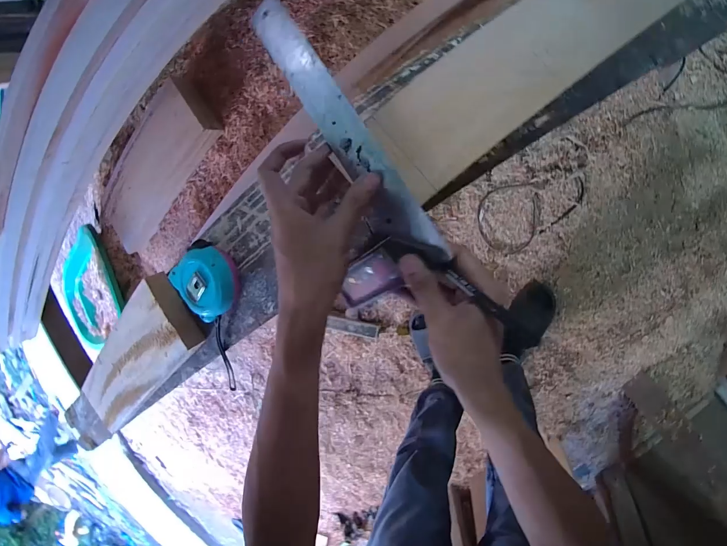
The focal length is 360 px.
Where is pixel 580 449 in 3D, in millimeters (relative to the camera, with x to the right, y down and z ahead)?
(656, 566, 868)

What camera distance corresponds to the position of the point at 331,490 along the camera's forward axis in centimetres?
123.9

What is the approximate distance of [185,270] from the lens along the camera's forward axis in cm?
37.1

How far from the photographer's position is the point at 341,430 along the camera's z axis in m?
1.157

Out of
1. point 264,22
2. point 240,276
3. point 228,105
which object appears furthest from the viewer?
point 228,105

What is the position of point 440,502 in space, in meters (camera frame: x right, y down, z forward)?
(0.121, 0.405, 0.526)

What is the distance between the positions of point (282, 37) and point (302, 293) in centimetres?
23.0

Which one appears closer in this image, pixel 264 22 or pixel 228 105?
pixel 264 22

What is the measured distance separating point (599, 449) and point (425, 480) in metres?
0.731

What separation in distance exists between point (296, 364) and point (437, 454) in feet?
1.624

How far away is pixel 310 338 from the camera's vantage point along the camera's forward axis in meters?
0.266

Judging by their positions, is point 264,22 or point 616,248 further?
point 616,248

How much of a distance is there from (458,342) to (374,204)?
12.6cm

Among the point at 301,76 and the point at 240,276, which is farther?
the point at 240,276

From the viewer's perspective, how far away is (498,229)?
0.843 metres

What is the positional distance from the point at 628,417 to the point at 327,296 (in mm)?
1067

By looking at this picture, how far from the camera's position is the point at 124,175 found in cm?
78.8

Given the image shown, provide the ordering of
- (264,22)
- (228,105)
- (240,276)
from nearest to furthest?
1. (264,22)
2. (240,276)
3. (228,105)

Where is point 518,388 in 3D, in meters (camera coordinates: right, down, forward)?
(0.349, 0.269, 0.736)

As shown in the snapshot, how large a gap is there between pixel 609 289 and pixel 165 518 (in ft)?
8.852

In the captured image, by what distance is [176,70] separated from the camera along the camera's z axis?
2.752 ft

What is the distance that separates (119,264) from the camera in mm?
1002

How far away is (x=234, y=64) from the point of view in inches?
26.89
